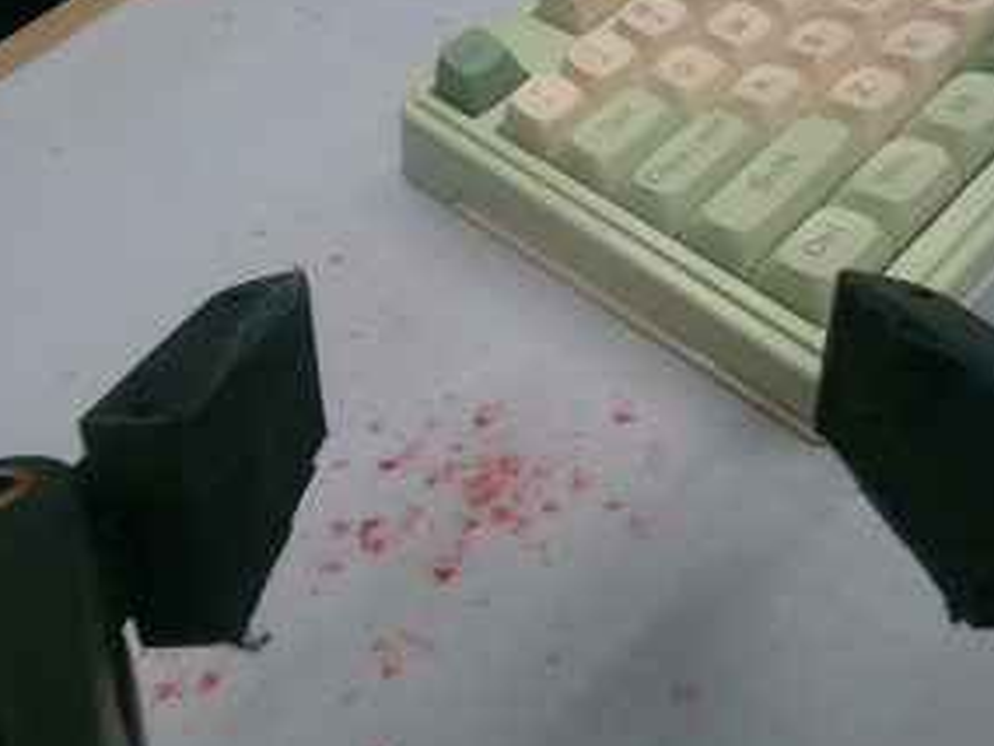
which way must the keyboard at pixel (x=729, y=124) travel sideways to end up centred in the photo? left
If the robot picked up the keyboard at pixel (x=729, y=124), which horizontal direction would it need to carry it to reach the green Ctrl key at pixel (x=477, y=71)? left
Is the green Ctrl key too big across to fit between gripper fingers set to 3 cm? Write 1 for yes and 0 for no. 0
